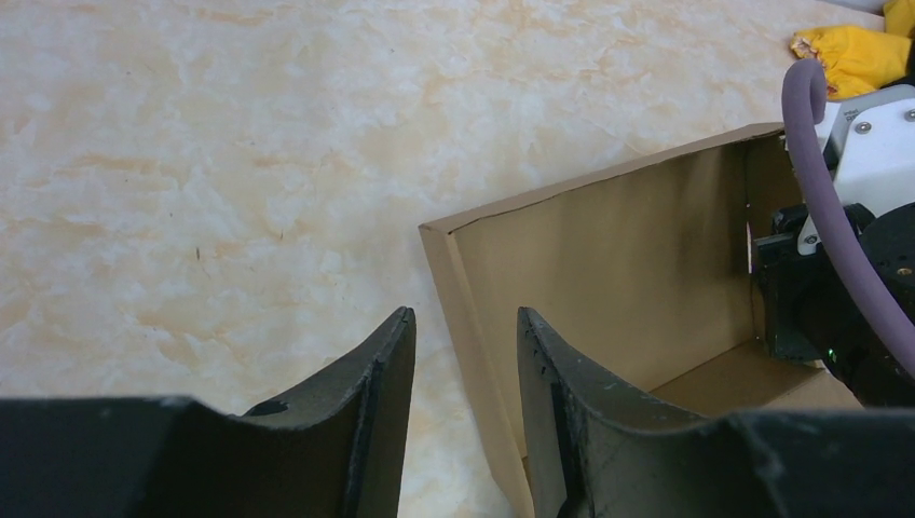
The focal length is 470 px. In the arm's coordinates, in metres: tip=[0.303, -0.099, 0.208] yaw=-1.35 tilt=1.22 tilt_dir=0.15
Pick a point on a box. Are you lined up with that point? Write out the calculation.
Box: pixel (611, 248)
Where the gripper would land if lowered straight down: (406, 377)
Offset right in the picture ~ 0.138 m
Offset up in the picture ~ 0.089 m
Picture right, in the arm's axes = (cos(yaw), sin(yaw)) = (cos(-1.35), sin(-1.35)) = (0.219, -0.976)
Picture up, in the arm's axes = (-sin(yaw), cos(yaw)) = (0.976, 0.219)
Move = offset right * picture right + offset up * picture up = 0.138 * (0.219, -0.976) + 0.089 * (0.976, 0.219) = (0.117, -0.115) m
New position = tip + move = (0.303, -0.099) + (0.117, -0.115) = (0.420, -0.214) m
Distance to move = sqrt(0.117**2 + (-0.115)**2) = 0.164 m
Lined up (within 0.02 m)? 0.164 >= 0.02, so no
